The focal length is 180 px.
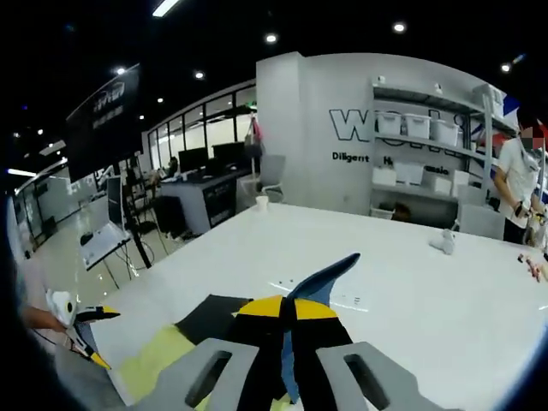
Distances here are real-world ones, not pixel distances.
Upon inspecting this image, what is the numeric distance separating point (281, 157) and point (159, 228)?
214.2cm

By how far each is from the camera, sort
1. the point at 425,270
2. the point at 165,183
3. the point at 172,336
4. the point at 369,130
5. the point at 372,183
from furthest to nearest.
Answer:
the point at 165,183, the point at 369,130, the point at 372,183, the point at 425,270, the point at 172,336

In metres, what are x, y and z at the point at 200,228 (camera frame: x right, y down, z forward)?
(-1.150, 0.194, 2.308)

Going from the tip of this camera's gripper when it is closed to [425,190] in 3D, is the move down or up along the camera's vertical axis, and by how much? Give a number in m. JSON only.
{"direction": "up", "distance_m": 0.312}

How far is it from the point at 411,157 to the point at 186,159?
329.5 centimetres

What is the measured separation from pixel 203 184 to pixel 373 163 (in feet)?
6.52

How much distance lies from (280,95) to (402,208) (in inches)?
89.14

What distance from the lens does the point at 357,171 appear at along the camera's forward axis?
2339 millimetres

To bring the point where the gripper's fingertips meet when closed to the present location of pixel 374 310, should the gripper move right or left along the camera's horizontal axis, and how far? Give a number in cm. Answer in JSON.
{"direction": "right", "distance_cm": 22.3}

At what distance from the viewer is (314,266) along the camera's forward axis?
0.58 meters

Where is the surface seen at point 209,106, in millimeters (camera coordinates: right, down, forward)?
(-1793, -2572, 3513)

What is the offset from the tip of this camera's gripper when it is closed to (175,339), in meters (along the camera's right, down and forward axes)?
(-0.277, 0.250, 0.174)

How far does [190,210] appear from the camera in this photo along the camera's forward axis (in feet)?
7.45

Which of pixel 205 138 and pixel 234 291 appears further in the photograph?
pixel 205 138

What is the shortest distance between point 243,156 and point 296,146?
0.82 metres

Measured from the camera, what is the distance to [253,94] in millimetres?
3016

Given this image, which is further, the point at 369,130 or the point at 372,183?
the point at 369,130

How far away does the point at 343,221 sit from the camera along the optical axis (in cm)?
88.0

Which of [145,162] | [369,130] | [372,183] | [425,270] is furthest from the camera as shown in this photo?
[145,162]

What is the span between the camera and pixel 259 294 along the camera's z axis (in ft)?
1.56

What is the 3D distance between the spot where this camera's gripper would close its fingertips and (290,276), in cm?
43.6

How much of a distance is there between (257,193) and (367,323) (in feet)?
7.60

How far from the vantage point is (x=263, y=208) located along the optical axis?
3.317 ft

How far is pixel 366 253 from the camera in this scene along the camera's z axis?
619 millimetres

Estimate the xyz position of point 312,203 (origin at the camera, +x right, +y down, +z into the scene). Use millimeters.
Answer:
(446, -168, 2811)

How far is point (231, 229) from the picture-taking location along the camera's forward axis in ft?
2.77

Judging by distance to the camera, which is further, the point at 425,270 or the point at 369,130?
the point at 369,130
